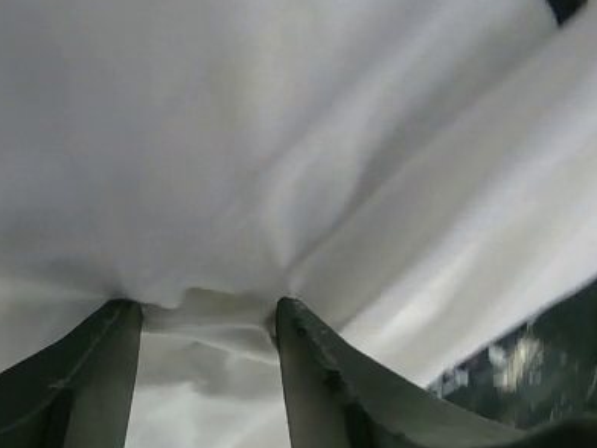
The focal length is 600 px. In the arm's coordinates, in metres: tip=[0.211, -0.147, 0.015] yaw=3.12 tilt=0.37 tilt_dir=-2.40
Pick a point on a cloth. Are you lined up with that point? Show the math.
Cloth: pixel (32, 92)
Where the gripper would land: (202, 304)
Error right in the picture ≈ -0.033 m
Error up in the picture ≈ 0.057 m
Picture right, in the arm's axes = (cos(yaw), sin(yaw)) = (cos(3.12), sin(3.12)) = (-1.000, 0.022)
Picture up, in the arm's axes = (-sin(yaw), cos(yaw)) = (-0.022, -1.000)
Move = error right × picture right + error up × picture up = -0.033 × (-1.000, 0.022) + 0.057 × (-0.022, -1.000) = (0.032, -0.058) m
Target = tip + move = (0.211, -0.147) + (0.032, -0.058) = (0.243, -0.205) m
Length of the move = √(0.032² + (-0.058)²) = 0.066 m
Lined up (within 0.02 m)? 0.066 ≥ 0.02, so no
